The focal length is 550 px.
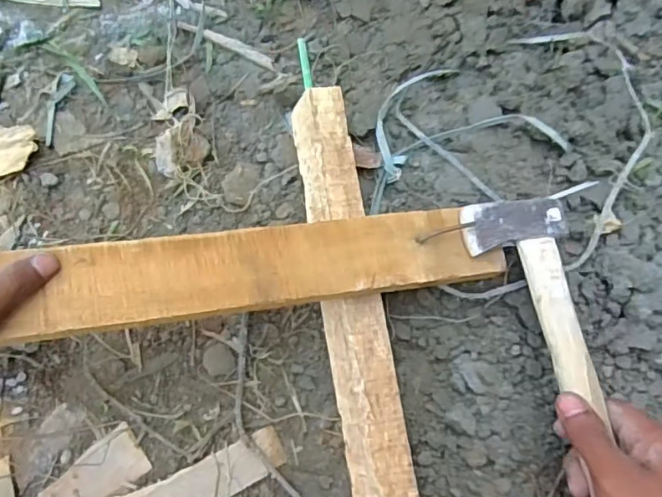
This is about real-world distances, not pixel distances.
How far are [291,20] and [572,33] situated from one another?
0.276 metres

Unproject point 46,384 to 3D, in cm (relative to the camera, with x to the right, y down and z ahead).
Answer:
(-23.5, 11.2, 42.4)

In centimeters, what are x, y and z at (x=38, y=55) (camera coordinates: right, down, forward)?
(-28.3, -18.6, 49.5)

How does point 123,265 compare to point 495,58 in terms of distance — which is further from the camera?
point 495,58

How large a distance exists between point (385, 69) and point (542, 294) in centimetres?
26.2

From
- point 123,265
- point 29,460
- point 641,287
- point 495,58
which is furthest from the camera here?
point 495,58

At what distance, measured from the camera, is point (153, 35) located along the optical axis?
0.520 m

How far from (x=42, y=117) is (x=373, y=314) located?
1.149 feet

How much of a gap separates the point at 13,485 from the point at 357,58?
1.582 ft

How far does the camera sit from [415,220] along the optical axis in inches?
17.68

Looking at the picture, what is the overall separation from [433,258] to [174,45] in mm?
324

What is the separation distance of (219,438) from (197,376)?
0.054 meters

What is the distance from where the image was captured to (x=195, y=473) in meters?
0.429

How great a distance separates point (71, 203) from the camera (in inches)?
18.52

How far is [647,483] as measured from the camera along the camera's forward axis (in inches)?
13.62

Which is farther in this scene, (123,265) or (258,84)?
(258,84)

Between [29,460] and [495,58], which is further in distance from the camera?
[495,58]

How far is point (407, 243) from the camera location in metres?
0.434

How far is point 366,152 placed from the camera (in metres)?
0.504

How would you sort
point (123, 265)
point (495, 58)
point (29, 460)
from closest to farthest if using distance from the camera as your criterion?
point (123, 265) < point (29, 460) < point (495, 58)

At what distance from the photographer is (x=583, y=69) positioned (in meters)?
0.576

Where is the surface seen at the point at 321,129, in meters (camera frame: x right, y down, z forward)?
(-0.011, -0.101, 0.466)

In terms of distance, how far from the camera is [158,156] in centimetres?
48.7
